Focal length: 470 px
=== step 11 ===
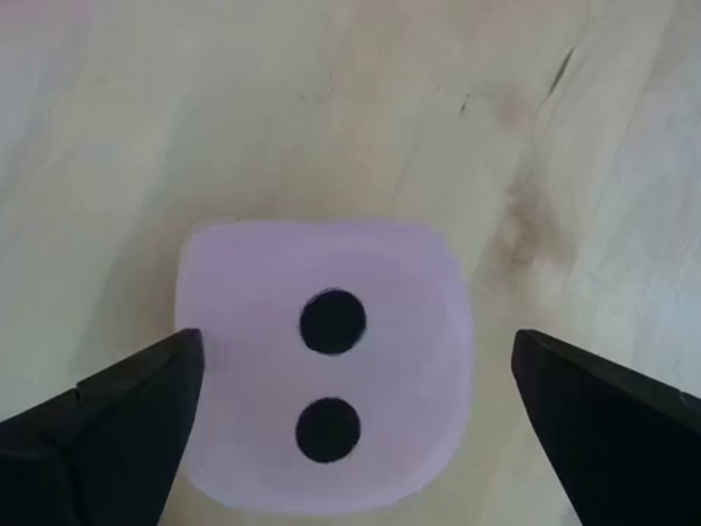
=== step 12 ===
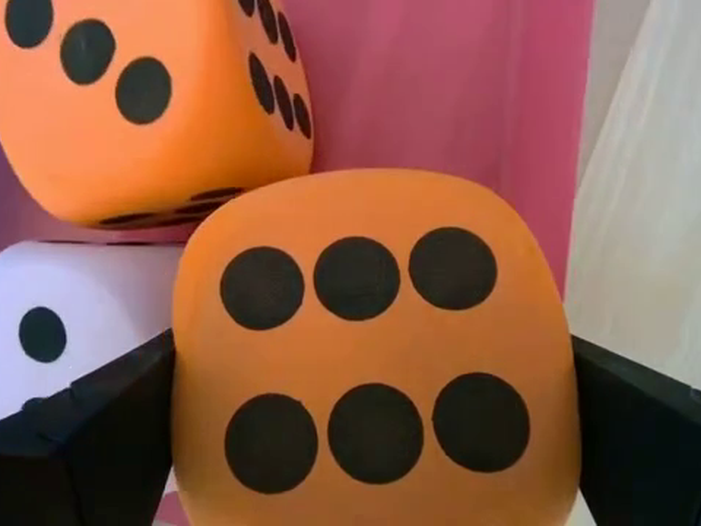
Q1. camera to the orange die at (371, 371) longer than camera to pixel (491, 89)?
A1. No

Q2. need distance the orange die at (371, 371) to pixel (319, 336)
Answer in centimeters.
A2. 1.2 centimeters

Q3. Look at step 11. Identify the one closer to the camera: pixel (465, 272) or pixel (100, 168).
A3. Pixel (100, 168)

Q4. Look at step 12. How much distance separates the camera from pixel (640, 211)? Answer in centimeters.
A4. 18.8 centimeters

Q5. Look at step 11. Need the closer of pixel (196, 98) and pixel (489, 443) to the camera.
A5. Pixel (196, 98)

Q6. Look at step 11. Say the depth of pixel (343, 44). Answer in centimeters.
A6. 20.4 centimeters

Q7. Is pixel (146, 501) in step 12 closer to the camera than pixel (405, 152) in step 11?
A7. Yes

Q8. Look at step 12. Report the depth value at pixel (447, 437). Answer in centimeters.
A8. 8.6 centimeters

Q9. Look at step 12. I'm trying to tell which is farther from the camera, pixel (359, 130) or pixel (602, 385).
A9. Pixel (359, 130)

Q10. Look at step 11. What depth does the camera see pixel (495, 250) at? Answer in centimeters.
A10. 23.0 centimeters

